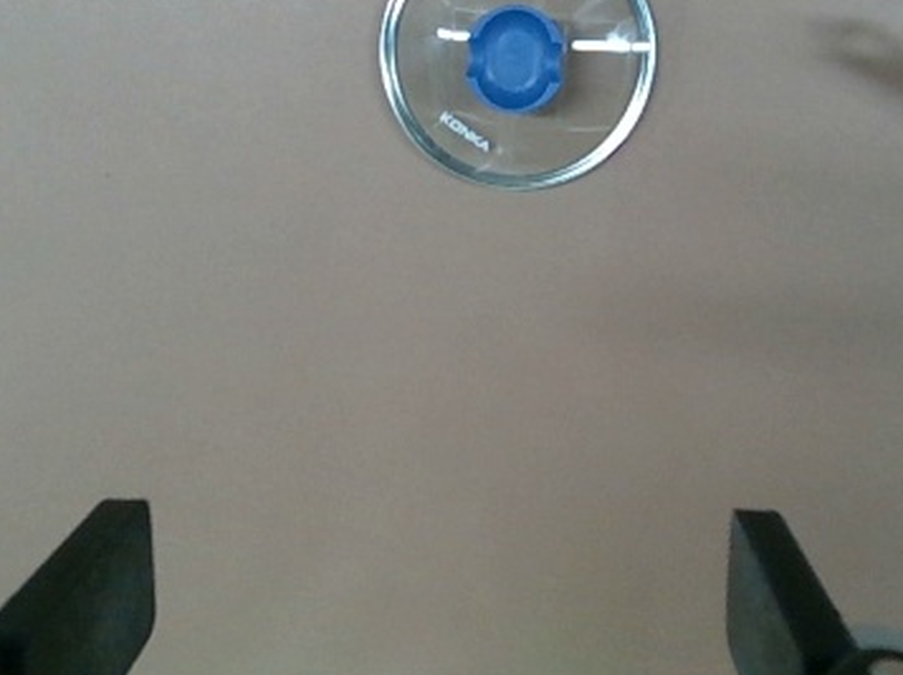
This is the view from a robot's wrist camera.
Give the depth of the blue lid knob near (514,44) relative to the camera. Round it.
Around 22 in.

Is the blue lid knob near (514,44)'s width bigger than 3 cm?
Yes.

